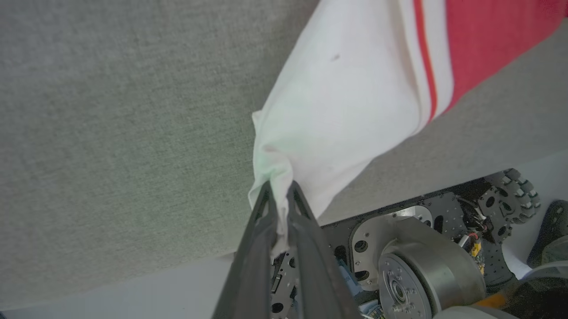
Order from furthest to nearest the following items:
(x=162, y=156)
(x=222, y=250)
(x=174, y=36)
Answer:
(x=222, y=250)
(x=162, y=156)
(x=174, y=36)

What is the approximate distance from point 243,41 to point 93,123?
90 millimetres

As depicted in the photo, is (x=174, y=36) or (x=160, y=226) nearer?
(x=174, y=36)

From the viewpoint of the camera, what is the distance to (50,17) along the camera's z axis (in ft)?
0.306

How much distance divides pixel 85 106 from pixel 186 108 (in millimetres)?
51

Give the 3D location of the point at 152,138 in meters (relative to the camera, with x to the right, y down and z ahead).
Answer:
(-0.072, -0.008, 0.119)

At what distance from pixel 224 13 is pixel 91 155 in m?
0.106

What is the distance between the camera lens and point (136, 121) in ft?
0.377

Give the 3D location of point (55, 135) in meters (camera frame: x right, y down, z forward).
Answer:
(-0.122, -0.010, 0.112)

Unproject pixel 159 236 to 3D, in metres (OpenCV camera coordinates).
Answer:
(-0.082, 0.056, 0.144)

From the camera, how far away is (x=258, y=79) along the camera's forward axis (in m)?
0.116

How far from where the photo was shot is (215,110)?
0.388ft

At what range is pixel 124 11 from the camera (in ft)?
0.316

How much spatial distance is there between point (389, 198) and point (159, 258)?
172 mm

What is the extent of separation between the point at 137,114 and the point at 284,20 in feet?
0.295

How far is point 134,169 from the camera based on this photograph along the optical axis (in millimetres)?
124

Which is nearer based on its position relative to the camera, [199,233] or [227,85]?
[227,85]

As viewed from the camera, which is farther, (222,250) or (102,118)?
(222,250)

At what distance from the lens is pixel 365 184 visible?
152 mm

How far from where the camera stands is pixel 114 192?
12.7 centimetres

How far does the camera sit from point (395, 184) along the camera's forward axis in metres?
0.156

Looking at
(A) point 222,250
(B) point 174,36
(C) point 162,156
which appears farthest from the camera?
(A) point 222,250

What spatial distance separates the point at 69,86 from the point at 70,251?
0.364 feet
